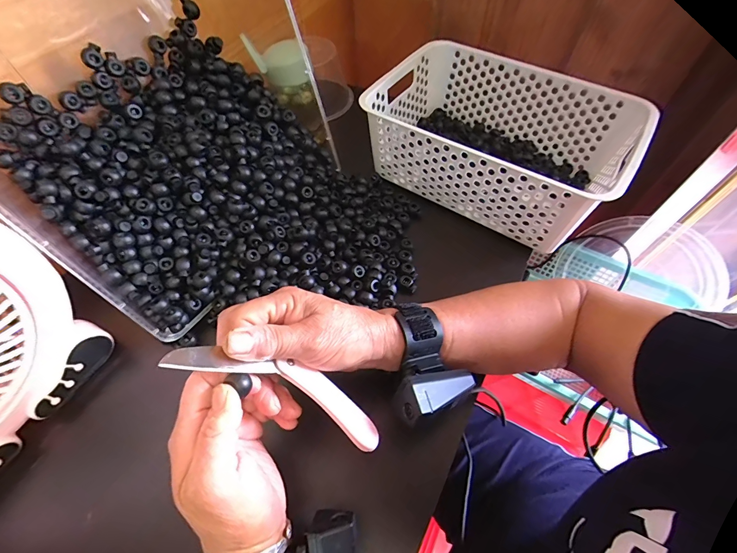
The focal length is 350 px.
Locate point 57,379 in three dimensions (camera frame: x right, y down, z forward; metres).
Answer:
(-0.293, 0.097, 0.327)

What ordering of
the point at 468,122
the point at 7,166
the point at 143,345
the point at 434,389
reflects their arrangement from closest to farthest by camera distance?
the point at 434,389 → the point at 7,166 → the point at 143,345 → the point at 468,122

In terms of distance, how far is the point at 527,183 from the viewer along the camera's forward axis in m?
0.359

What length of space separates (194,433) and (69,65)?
0.393m

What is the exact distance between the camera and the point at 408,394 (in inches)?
10.15

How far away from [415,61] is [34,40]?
1.420ft

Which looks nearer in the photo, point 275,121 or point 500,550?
point 500,550

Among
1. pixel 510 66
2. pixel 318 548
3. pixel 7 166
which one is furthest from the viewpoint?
pixel 510 66

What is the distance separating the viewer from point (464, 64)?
51.9 centimetres

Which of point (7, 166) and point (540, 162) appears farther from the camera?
point (540, 162)

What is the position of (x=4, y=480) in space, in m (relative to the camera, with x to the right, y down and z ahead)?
(-0.320, 0.179, 0.304)

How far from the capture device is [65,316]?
33.5 cm

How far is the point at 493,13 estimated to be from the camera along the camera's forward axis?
52.8 centimetres

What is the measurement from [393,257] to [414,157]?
0.425 ft

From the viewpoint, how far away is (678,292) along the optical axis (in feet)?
1.995

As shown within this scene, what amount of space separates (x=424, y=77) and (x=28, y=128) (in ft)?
1.586

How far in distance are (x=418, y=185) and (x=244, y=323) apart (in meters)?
0.317

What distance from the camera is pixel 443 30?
0.553m

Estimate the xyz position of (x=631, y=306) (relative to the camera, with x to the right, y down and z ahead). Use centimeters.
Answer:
(22.2, 2.6, 29.3)

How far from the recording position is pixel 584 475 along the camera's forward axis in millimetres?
407

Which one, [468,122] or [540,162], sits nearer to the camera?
[540,162]

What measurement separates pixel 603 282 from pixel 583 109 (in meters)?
0.359

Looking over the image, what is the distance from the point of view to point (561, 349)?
31.7 cm
